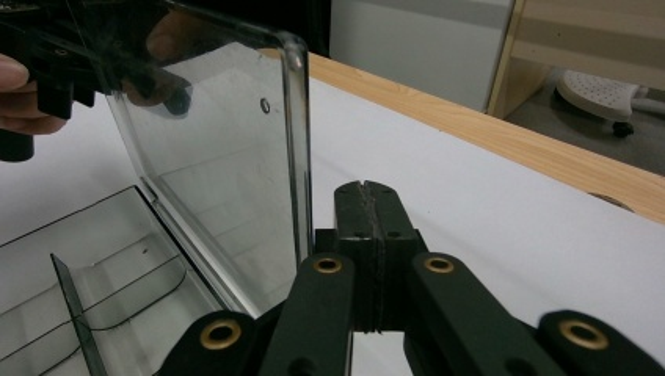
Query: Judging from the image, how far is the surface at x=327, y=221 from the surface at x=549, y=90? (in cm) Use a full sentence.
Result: The estimated distance from the surface at x=549, y=90 to the surface at x=327, y=221 is 184 centimeters.
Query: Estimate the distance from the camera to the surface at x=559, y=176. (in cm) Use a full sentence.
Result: In this image, the depth of the surface at x=559, y=176 is roughly 31 centimeters.
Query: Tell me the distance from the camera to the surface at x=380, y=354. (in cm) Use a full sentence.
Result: The distance between the lens and the surface at x=380, y=354 is 18 centimeters.
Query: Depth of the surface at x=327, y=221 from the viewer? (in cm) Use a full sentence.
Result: Along the camera's viewing axis, the surface at x=327, y=221 is 26 centimeters out.
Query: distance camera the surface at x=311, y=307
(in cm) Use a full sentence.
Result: The range from the camera to the surface at x=311, y=307 is 5 centimeters.
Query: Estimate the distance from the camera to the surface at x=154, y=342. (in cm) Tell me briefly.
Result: The surface at x=154, y=342 is at a depth of 19 centimeters.
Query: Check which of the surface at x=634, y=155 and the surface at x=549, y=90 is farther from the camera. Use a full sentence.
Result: For the surface at x=634, y=155 versus the surface at x=549, y=90, the deeper object is the surface at x=549, y=90.
